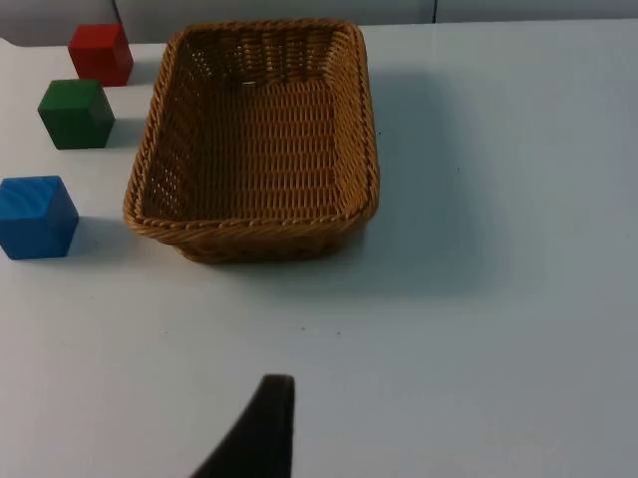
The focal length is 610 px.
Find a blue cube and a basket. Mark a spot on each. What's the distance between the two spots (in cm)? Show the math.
Blue cube: at (37, 215), depth ≈ 48.9 cm
Basket: at (250, 222), depth ≈ 45.3 cm
Gap across the image ≈ 17.3 cm
Depth gap = 48.9 - 45.3 = 3.6 cm
Distance = √(gap across the image² + depth gap²) = √(17.3² + 3.6²) = 17.7 cm
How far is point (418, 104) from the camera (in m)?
0.644
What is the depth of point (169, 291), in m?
0.496
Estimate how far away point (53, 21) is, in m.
0.812
